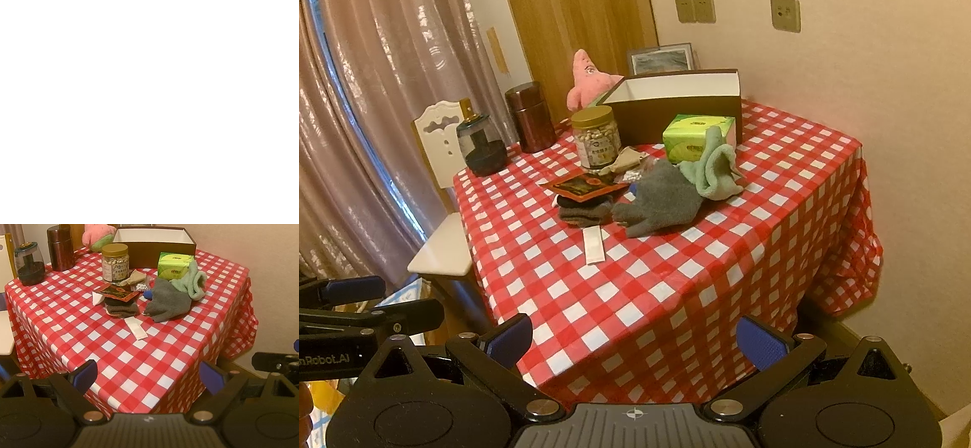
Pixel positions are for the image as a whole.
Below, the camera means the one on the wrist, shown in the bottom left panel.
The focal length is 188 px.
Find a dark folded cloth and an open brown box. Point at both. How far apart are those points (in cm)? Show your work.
Dark folded cloth: at (121, 309), depth ≈ 51.5 cm
Open brown box: at (154, 245), depth ≈ 69.7 cm
Offset in the image plane ≈ 27.7 cm
Depth offset = 69.7 - 51.5 = 18.2 cm
Distance = √(offset in the image plane² + depth offset²) = √(27.7² + 18.2²) = 33.1 cm
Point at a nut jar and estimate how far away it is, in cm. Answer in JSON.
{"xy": [115, 262], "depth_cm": 60.8}
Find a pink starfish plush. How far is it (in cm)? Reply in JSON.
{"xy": [97, 231], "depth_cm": 82.2}
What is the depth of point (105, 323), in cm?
51.6
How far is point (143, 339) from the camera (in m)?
0.477
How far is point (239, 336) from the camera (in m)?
1.066
